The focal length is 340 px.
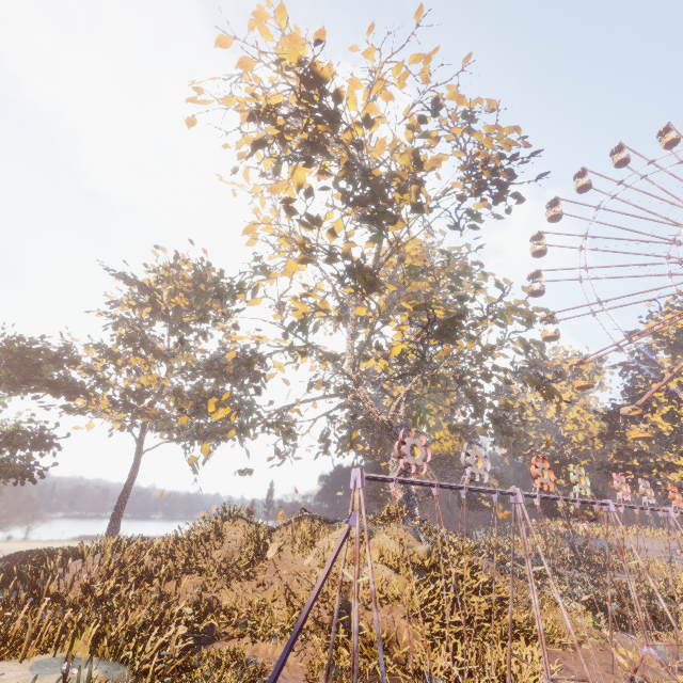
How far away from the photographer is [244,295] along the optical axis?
14.8m

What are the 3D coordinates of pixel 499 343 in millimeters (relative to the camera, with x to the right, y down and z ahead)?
(11036, 111, 23781)

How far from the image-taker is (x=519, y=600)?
57.3 feet

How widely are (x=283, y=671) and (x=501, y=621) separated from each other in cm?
911

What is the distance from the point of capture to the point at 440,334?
20.3 metres

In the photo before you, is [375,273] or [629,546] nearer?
[375,273]

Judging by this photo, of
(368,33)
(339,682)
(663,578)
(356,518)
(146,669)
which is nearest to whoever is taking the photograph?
(356,518)

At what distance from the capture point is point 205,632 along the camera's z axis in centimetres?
1508

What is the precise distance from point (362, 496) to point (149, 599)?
14.6m

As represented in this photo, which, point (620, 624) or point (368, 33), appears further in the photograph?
point (620, 624)

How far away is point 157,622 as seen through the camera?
40.0ft

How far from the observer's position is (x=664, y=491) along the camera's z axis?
4125 centimetres

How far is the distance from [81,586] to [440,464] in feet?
168

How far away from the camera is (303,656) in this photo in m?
13.3

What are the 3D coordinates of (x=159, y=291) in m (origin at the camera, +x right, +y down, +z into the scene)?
(-22.08, -6.02, 41.44)

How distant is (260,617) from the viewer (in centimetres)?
1466

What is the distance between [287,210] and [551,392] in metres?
23.8

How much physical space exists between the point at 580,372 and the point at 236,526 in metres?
73.6

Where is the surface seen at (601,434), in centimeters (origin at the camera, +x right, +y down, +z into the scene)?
(3156, 1134, 4147)

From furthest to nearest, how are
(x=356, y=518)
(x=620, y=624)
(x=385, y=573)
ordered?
(x=620, y=624) → (x=385, y=573) → (x=356, y=518)

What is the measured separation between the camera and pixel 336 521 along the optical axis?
23781 millimetres

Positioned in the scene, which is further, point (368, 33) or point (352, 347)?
point (352, 347)

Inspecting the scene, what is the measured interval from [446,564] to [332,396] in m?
11.1
